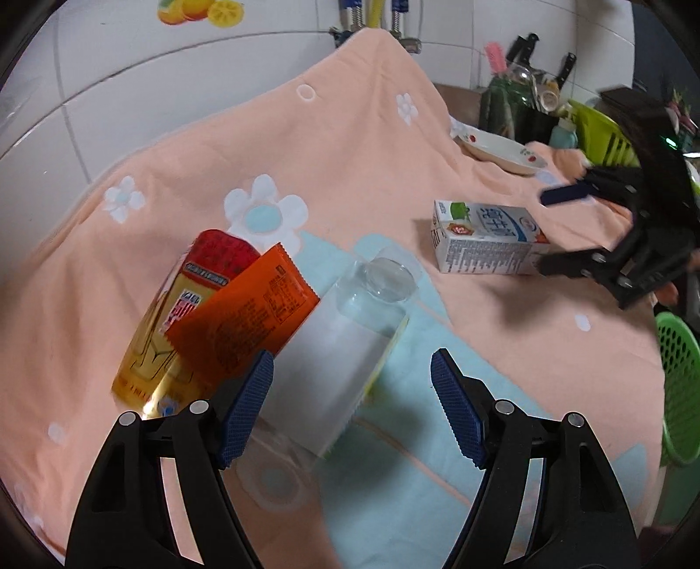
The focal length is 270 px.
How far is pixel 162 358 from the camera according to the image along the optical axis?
0.385ft

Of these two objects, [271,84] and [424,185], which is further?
[424,185]

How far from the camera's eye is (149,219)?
159 mm

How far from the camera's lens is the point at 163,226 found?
0.555 ft

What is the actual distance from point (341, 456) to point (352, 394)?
43mm

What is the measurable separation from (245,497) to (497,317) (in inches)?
8.96

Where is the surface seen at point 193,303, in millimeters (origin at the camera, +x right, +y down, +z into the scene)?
(-96, 12, 142)

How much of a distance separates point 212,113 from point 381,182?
211 millimetres

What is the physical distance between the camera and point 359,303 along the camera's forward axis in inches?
8.56

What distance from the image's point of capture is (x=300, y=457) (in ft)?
0.457

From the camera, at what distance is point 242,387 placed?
8.3 centimetres

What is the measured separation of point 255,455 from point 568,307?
0.942 feet

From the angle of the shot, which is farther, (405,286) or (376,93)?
(376,93)

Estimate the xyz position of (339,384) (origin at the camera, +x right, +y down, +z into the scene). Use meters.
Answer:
(-0.009, 0.068, 0.172)

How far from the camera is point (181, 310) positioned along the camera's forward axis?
0.449 feet

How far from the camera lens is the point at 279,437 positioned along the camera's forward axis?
0.483ft

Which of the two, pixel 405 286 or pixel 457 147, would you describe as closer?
pixel 405 286
